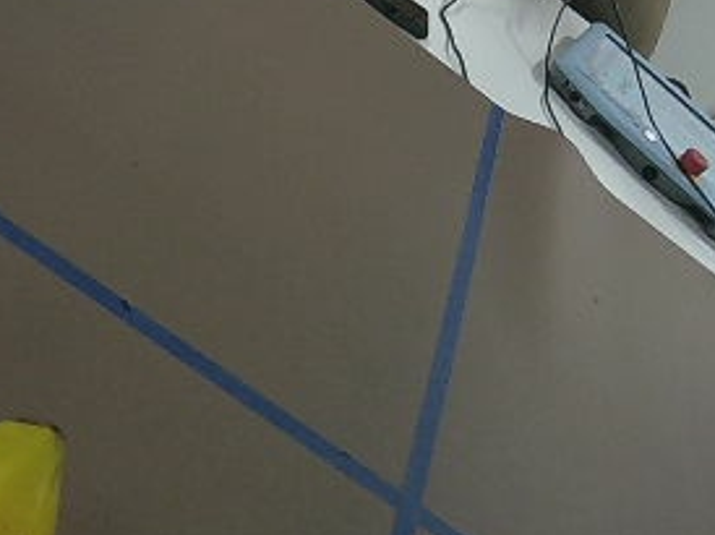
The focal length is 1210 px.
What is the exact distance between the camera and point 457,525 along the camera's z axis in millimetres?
494

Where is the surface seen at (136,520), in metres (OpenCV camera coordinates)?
(-0.070, 0.080, 0.398)

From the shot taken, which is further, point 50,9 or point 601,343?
point 601,343

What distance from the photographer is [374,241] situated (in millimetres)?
600

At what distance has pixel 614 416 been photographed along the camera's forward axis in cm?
62.6

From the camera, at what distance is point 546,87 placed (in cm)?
120.8

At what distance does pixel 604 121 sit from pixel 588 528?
73.5cm

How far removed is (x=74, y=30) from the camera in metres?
0.565

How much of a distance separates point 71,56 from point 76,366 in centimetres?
18.0

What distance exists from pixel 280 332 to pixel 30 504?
247 mm

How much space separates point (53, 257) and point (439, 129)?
0.330 m

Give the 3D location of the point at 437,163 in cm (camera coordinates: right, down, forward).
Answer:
(4.6, -6.1, 69.9)

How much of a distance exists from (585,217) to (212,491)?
41.4 centimetres

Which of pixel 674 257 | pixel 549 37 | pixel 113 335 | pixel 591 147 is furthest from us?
pixel 549 37

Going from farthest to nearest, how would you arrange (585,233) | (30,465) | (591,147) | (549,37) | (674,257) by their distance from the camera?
1. (549,37)
2. (591,147)
3. (674,257)
4. (585,233)
5. (30,465)

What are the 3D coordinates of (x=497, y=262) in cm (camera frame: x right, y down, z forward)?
(7.7, -0.3, 66.2)

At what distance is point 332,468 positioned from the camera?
471mm

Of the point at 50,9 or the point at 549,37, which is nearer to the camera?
the point at 50,9

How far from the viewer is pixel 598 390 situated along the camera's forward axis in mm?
635

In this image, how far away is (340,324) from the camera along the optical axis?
0.535 metres

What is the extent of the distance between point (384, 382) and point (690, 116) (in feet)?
3.060

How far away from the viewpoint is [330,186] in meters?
0.609

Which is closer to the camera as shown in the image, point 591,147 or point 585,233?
point 585,233
